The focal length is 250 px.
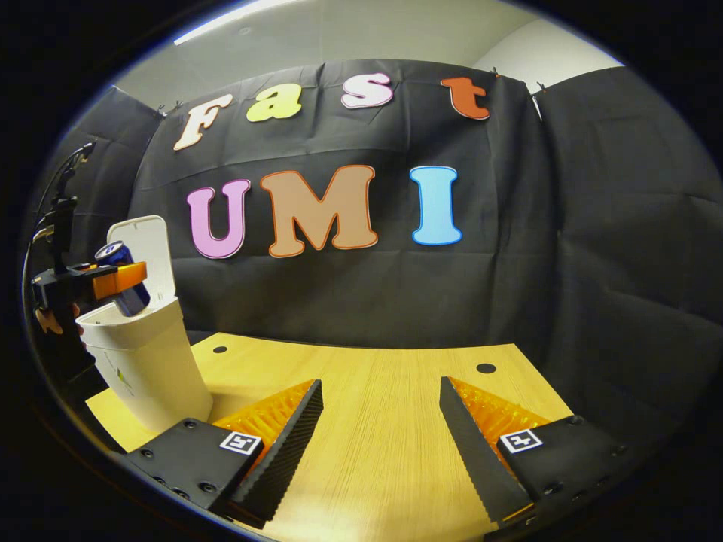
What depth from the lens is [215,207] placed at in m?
0.76

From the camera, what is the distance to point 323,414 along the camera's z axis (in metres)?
0.42

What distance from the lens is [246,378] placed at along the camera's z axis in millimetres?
548

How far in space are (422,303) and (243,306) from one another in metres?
0.61

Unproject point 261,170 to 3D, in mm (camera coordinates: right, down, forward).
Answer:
(-342, -397, 742)

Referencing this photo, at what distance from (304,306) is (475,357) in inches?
21.90

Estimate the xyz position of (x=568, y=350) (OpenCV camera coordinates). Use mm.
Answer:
(713, 290, 593)

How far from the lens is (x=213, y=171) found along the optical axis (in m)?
0.74

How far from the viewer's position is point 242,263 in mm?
786

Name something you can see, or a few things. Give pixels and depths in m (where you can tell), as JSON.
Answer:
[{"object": "raised lid", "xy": [144, 252]}, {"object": "blue can", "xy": [136, 299]}, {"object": "wooden table", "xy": [382, 391], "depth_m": 0.494}]

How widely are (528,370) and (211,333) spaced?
3.610 feet

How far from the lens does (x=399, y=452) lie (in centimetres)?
30.0

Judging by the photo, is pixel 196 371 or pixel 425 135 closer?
pixel 196 371

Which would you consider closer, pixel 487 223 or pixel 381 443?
pixel 381 443

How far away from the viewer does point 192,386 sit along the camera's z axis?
1.115 ft

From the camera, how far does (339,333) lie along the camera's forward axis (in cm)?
78.2

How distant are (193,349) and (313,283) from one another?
1.748 feet
